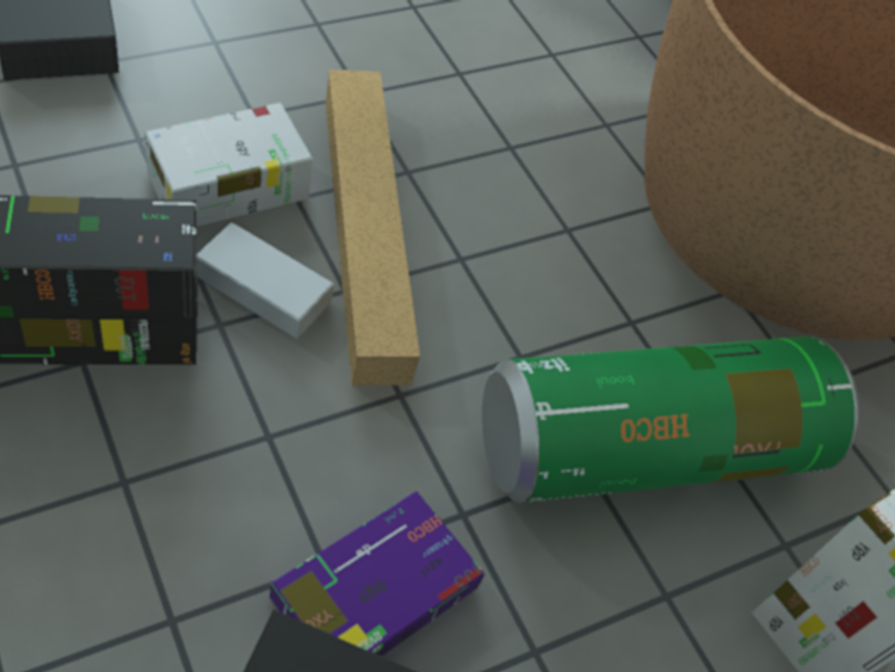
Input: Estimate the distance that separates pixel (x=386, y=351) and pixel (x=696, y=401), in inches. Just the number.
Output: 4.6
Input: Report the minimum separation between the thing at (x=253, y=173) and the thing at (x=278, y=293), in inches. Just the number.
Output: 0.5
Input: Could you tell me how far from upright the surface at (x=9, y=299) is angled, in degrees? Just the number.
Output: 0
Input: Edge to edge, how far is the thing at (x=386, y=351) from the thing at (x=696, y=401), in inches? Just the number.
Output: 1.1
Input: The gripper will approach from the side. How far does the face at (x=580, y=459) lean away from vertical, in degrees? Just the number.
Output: 34
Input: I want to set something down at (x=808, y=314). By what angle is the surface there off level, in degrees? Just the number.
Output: 74
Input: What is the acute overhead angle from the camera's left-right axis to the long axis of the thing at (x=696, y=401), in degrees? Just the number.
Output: 12
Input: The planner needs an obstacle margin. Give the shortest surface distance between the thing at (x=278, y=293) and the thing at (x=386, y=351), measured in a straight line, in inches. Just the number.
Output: 0.2
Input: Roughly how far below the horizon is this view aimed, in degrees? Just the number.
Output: 52
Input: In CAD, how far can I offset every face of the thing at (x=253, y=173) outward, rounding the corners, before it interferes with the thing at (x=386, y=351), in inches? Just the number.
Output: 0.5
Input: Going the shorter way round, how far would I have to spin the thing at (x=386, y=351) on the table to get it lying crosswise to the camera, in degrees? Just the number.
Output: 82
